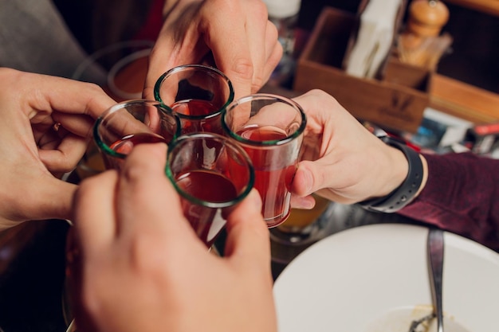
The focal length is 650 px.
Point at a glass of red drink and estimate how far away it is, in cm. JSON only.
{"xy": [268, 146], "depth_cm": 39.7}
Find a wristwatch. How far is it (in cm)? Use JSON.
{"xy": [404, 187], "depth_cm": 52.5}
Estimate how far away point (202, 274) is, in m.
0.319
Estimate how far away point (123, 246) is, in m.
0.318
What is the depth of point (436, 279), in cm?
48.0
